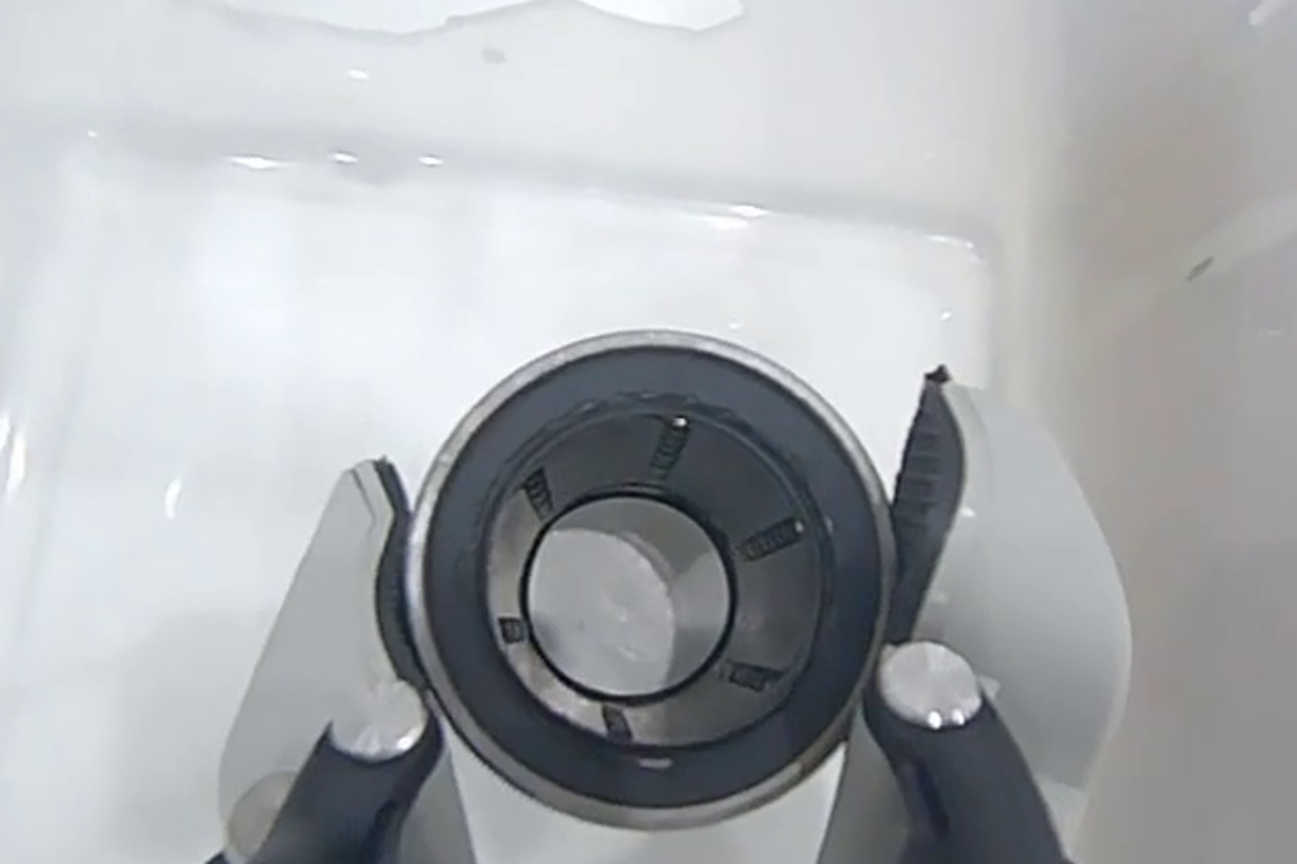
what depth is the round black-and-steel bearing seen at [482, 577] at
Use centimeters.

About 10.5 centimeters from the camera.

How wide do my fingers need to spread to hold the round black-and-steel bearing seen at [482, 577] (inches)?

Best guess: 1.9 inches.

